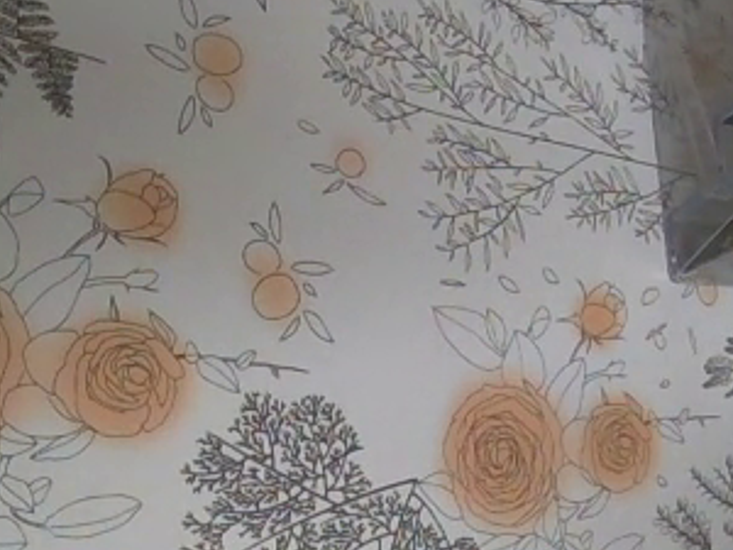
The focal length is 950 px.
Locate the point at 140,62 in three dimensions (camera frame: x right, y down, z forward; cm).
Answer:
(-5.3, -5.0, 22.8)

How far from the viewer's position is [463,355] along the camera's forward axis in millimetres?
257

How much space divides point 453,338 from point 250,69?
0.087 metres

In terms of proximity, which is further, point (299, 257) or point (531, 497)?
point (531, 497)

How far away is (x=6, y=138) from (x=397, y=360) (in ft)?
0.353

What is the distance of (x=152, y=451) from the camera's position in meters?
0.213

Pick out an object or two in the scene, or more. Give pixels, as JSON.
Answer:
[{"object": "clear plastic tiered stand", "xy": [692, 84]}]

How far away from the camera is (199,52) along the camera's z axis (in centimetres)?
23.6

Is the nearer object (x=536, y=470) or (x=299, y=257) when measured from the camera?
(x=299, y=257)

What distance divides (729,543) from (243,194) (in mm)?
187

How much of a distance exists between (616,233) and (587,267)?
0.017m

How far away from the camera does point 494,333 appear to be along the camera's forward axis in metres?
0.264

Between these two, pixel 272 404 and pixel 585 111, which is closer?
pixel 272 404

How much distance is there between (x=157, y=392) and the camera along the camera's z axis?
0.706ft

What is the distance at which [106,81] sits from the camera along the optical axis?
0.732 feet

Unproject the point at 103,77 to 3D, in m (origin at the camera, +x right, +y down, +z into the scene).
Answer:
(-0.061, -0.046, 0.223)

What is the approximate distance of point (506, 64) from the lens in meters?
0.283

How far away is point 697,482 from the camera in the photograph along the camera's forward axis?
29.1 cm
